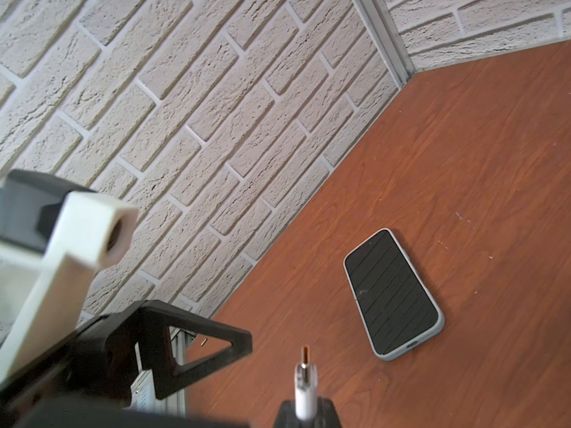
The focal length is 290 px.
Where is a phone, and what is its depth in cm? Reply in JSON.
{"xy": [401, 315], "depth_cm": 29.2}
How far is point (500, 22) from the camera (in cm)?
42.4
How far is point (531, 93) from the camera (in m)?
0.353
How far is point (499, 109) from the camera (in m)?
0.374
